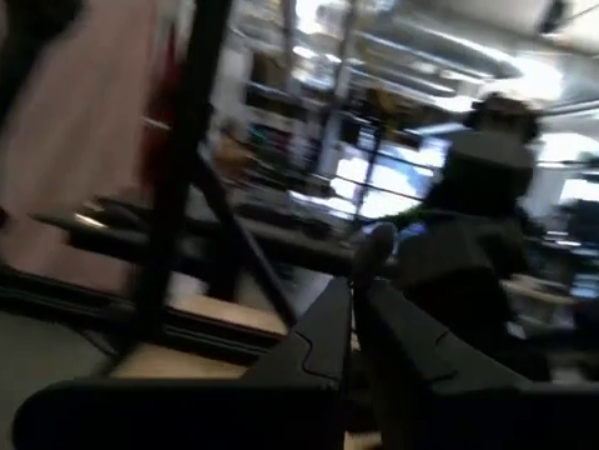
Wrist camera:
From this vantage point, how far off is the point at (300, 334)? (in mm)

approx. 72 millimetres

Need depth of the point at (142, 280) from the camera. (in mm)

approx. 481 millimetres

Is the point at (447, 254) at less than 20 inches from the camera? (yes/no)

yes

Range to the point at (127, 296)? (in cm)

approx. 53.5 centimetres

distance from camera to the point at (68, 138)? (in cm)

approx. 195.5 centimetres

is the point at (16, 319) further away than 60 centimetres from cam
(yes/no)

no

